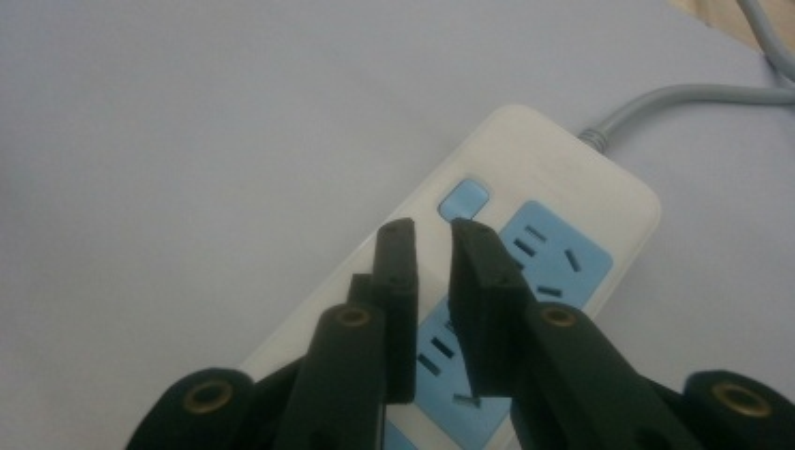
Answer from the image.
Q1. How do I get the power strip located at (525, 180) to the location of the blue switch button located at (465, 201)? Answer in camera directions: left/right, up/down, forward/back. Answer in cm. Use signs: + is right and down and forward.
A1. -2.2, +0.8, -0.4

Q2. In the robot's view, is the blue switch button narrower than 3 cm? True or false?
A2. True

